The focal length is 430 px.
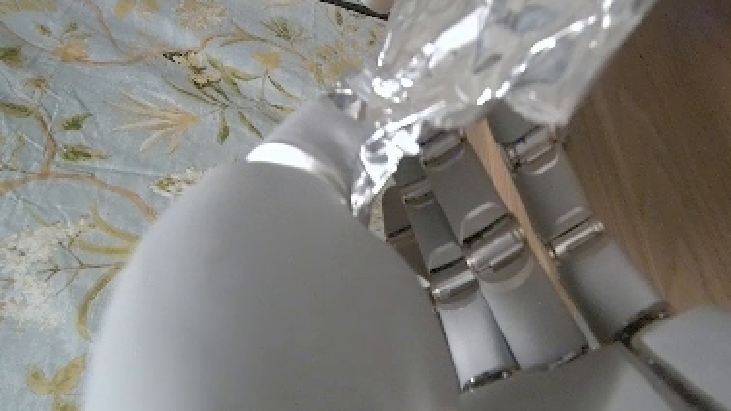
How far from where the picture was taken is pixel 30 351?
0.42 meters

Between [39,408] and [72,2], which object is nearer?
[39,408]

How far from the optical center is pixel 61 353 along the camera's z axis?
42.3 cm

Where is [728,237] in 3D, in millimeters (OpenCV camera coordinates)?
(223, 16, 233)

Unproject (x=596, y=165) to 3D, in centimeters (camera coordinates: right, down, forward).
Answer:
(19.9, -3.2, 35.2)

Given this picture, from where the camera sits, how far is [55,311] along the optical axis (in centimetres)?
44.6

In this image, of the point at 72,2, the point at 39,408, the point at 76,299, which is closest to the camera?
the point at 39,408

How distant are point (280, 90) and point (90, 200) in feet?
1.01

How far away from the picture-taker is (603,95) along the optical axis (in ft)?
1.18

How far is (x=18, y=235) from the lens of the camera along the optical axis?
486 millimetres

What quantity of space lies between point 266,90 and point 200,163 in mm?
177

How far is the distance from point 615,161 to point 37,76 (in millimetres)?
674

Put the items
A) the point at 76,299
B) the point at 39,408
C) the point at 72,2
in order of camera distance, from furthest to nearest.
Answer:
the point at 72,2, the point at 76,299, the point at 39,408

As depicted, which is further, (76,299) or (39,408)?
(76,299)

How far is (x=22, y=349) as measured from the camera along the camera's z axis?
16.49 inches

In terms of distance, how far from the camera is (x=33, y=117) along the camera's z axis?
588mm

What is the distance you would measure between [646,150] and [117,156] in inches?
22.37

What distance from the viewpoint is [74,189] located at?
0.54 meters

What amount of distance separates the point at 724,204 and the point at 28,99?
715mm

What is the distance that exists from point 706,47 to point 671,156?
2.63 inches

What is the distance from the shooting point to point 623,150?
327 mm

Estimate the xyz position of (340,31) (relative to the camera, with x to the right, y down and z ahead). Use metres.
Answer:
(-0.035, -0.284, 0.860)
